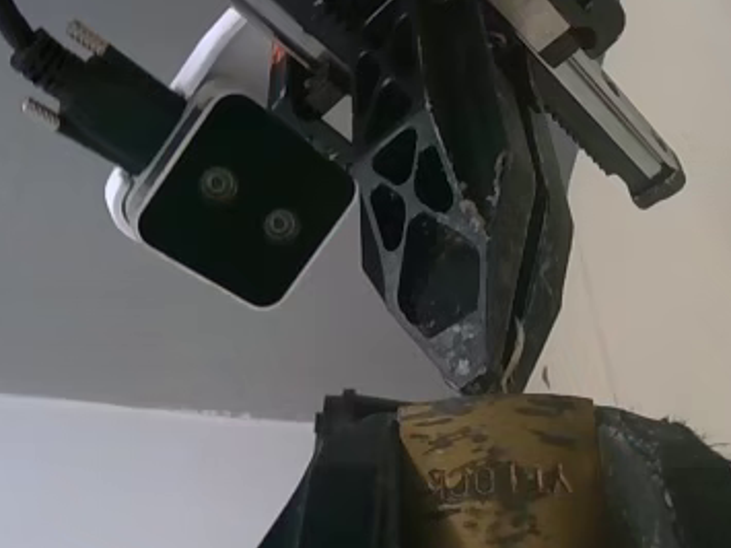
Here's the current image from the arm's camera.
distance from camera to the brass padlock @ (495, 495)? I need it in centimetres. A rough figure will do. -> 8
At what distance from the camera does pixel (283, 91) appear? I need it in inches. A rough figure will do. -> 6
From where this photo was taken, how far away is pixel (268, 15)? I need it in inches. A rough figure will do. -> 6
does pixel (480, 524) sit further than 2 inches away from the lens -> Yes.
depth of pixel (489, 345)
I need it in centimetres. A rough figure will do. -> 10
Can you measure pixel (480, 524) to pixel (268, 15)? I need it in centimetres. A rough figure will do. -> 9
